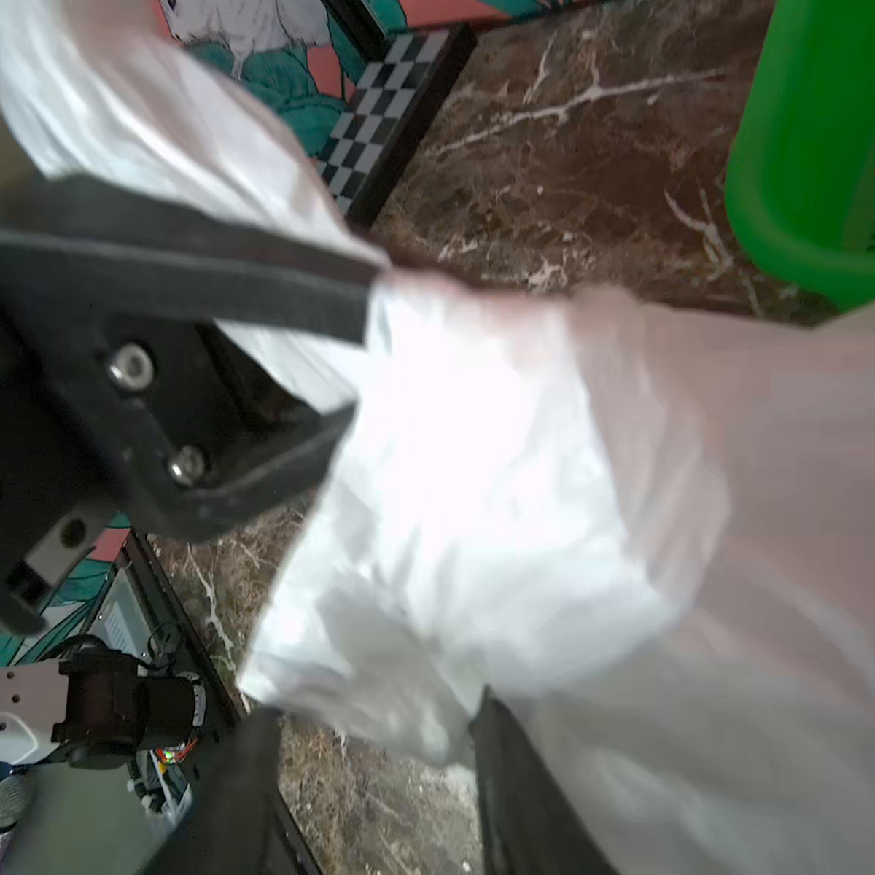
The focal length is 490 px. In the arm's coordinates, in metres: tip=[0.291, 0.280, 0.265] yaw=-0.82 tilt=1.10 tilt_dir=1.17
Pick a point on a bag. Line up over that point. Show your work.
Bag: at (509, 454)
Where the gripper would land: (371, 729)
Offset right in the picture: about 0.046 m
Offset up in the picture: about 0.028 m
Picture right, in the arm's axes = (cos(yaw), sin(yaw)) = (cos(-0.82), sin(-0.82)) = (0.682, -0.731)
Picture up, in the arm's axes = (-sin(yaw), cos(yaw)) = (0.731, 0.682)
Move = offset right * picture right + offset up * picture up = 0.046 * (0.682, -0.731) + 0.028 * (0.731, 0.682) = (0.052, -0.015) m
Goal = tip + move = (0.291, 0.280) + (0.052, -0.015) = (0.343, 0.265) m
Distance to move = sqrt(0.052^2 + (-0.015)^2) = 0.054 m
Already lined up (within 0.02 m)? 0.054 >= 0.02, so no
